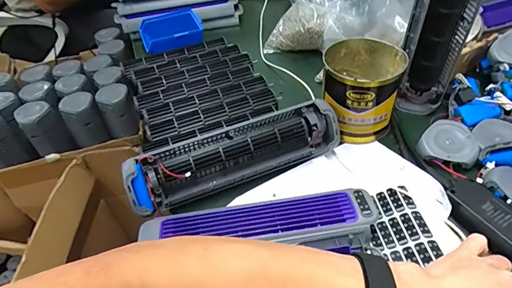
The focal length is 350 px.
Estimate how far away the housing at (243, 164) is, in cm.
50.4
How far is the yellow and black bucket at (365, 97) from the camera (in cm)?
55.3
